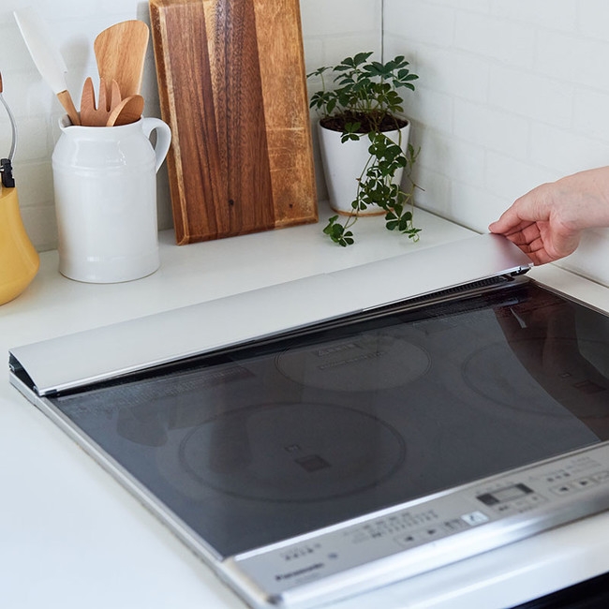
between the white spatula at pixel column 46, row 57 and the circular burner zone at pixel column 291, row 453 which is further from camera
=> white spatula
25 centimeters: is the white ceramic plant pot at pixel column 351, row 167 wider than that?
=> no
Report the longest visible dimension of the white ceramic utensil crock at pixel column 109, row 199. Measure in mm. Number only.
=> 179
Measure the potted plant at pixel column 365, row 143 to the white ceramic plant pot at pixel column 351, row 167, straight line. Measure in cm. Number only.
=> 4
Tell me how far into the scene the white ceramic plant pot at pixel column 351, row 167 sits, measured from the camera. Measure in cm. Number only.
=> 206
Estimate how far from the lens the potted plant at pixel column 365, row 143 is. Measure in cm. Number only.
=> 204
